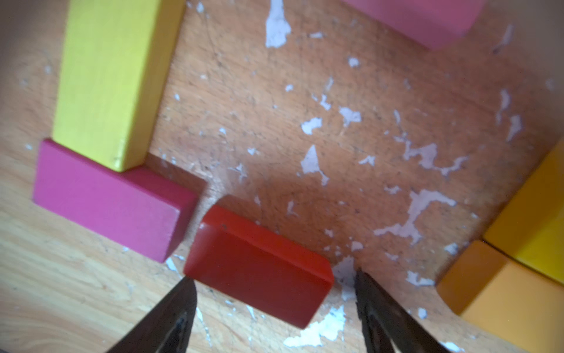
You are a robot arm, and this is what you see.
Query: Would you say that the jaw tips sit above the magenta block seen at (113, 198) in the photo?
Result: No.
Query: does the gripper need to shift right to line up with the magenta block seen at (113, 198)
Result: No.
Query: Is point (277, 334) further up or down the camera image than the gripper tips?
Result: Down.
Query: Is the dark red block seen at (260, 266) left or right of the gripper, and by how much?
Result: Left by 0.7 cm.
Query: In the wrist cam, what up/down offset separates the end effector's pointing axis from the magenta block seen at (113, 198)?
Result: Up by 4.3 cm.
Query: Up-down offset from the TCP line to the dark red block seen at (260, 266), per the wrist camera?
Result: Up by 1.9 cm.
